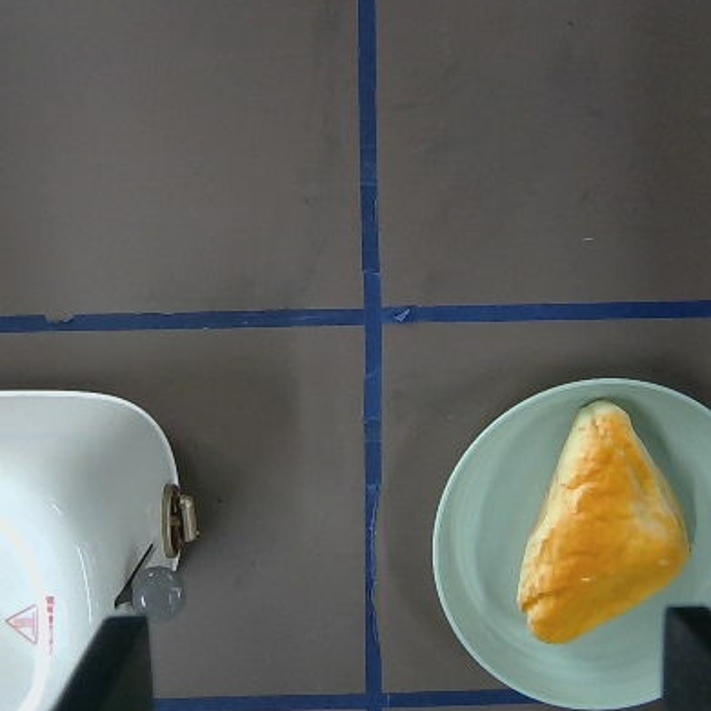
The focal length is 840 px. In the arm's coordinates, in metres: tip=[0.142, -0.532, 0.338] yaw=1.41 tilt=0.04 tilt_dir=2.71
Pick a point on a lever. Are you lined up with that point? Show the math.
Lever: pixel (159, 593)
Spot straight below the gripper: (354, 392)
Offset right in the image ≈ -0.089 m
Offset up in the image ≈ -0.067 m
Image right, in the arm's axes = (cos(yaw), sin(yaw)) = (cos(1.41), sin(1.41)) = (0.160, 0.987)
Image up, in the arm's axes = (-sin(yaw), cos(yaw)) = (-0.987, 0.160)
Move = offset right × image right + offset up × image up = -0.089 × (0.160, 0.987) + (-0.067) × (-0.987, 0.160) = (0.052, -0.099) m
Goal = tip + move = (0.142, -0.532) + (0.052, -0.099) = (0.194, -0.631) m
Distance to move = √(0.052² + (-0.099)²) = 0.112 m
Lined up (within 0.02 m)? 0.112 ≥ 0.02, so no
